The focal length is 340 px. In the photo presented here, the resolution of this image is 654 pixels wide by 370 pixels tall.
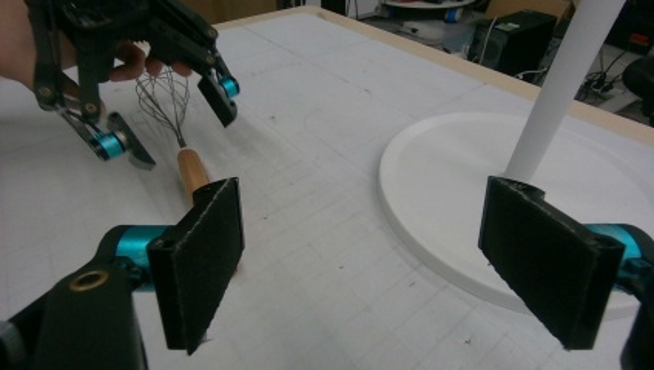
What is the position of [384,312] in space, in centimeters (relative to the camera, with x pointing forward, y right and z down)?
(18.7, 3.3, 7.1)

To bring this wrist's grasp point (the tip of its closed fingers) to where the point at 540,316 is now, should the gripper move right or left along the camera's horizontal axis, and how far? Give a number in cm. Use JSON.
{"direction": "right", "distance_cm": 4.2}

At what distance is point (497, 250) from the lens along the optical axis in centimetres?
9.7

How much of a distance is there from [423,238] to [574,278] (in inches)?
5.68

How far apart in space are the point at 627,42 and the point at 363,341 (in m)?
2.939

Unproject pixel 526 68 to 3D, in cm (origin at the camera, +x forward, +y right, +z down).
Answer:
(167.0, 101.1, -59.0)

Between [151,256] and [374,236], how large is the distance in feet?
0.583

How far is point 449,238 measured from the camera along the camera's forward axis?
0.210 metres

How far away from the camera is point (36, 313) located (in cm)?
6.0

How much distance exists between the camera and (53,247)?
0.751ft

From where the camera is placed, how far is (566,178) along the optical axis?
0.822ft

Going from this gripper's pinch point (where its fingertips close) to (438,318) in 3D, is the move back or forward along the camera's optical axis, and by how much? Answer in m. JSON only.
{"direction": "forward", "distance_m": 0.071}

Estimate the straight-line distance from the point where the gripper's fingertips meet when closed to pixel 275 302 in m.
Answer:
0.108

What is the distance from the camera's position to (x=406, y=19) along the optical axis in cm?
256.3

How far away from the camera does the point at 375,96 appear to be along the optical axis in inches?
15.04

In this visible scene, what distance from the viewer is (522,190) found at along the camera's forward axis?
0.293 ft

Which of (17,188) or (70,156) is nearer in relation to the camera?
(17,188)

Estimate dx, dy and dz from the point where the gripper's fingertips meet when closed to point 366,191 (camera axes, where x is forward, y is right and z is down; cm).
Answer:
(14.9, 2.3, -0.4)

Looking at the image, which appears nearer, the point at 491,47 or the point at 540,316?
the point at 540,316

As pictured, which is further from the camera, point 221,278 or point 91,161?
point 91,161

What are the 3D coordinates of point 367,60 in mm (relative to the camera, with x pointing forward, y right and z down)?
(460, 58, -172)

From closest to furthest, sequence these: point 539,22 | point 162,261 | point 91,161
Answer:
point 162,261 → point 91,161 → point 539,22

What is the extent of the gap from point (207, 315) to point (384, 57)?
45.6 cm

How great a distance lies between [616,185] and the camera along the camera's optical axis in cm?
24.4

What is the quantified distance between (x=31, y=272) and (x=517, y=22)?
6.232ft

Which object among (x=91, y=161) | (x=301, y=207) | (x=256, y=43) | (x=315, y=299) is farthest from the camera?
(x=256, y=43)

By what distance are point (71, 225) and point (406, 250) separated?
0.788 ft
